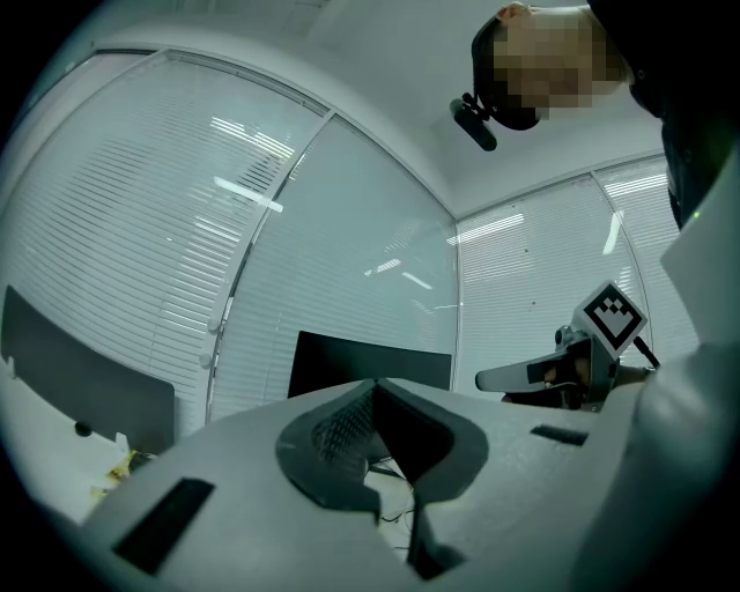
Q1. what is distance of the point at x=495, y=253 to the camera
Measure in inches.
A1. 41.7 in

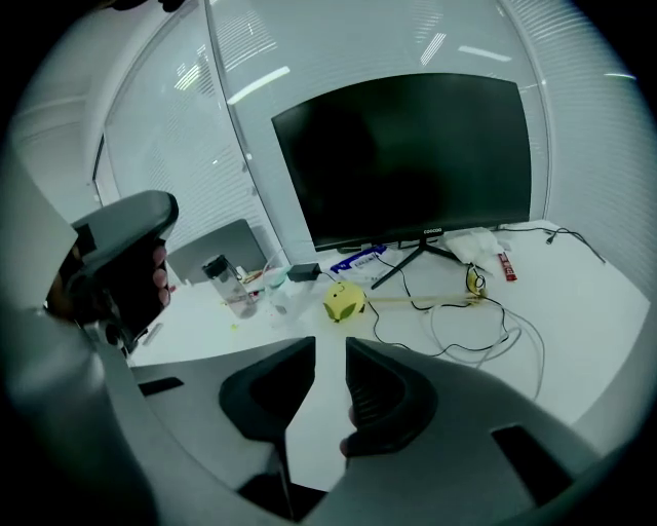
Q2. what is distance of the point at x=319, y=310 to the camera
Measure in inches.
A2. 15.0 in

